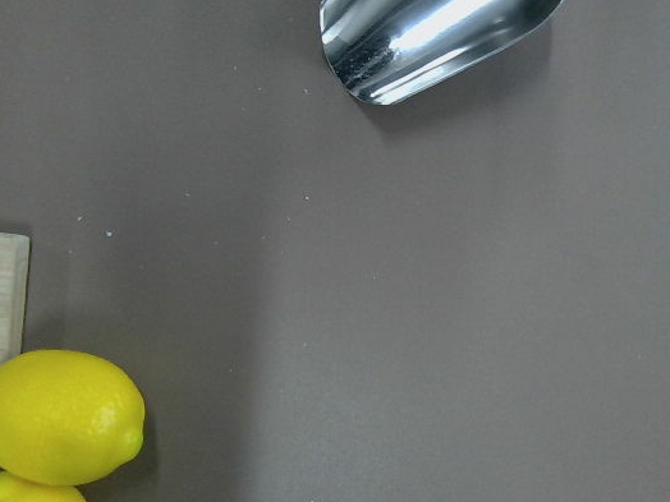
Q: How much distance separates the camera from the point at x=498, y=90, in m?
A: 0.344m
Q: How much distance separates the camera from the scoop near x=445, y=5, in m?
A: 0.320m
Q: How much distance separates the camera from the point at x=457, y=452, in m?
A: 0.355m
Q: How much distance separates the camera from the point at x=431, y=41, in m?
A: 0.323m
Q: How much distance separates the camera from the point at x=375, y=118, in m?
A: 0.348m
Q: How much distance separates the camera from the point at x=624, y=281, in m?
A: 0.346m
